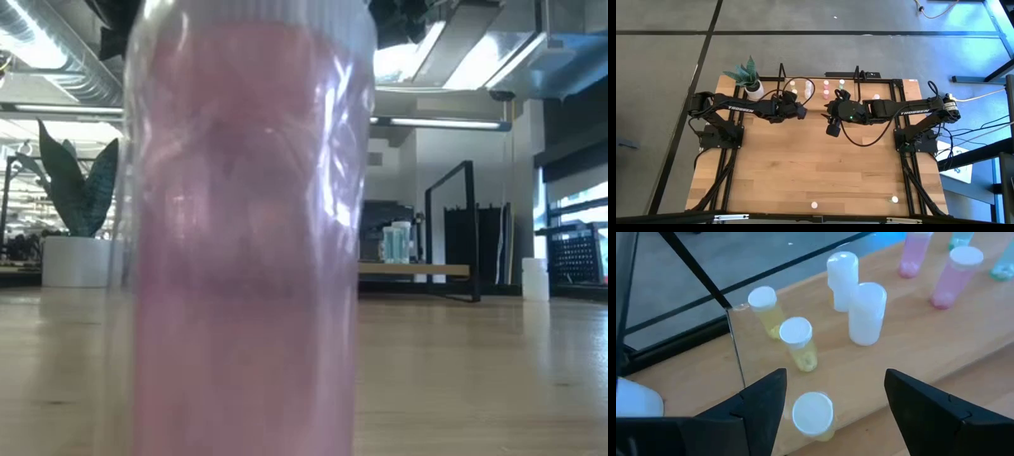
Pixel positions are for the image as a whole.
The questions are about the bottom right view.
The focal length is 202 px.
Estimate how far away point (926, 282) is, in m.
0.25
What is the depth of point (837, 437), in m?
0.21
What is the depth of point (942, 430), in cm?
6.3
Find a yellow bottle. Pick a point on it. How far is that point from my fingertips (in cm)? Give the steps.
Where the fingertips would meet: at (835, 381), depth ≈ 11.0 cm
Yellow bottle: at (813, 414), depth ≈ 12.8 cm
Forward = object depth - fingertip depth = 12.8 - 11.0 = 1.8 cm
Right of the fingertips ≈ -1.2 cm
Down from the fingertips ≈ 2.5 cm
Distance = √(forward² + right² + down²) = √(1.8² + (-1.2)² + 2.5²) = 3.3 cm
